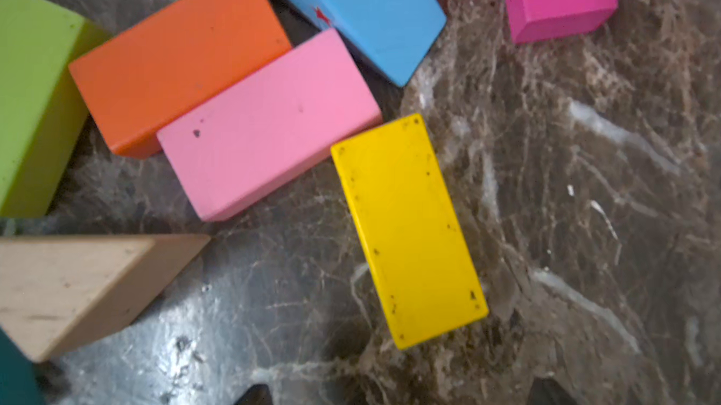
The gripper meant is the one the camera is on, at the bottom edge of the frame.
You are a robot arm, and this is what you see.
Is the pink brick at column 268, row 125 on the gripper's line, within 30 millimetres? No
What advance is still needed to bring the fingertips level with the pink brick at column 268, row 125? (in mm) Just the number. 40
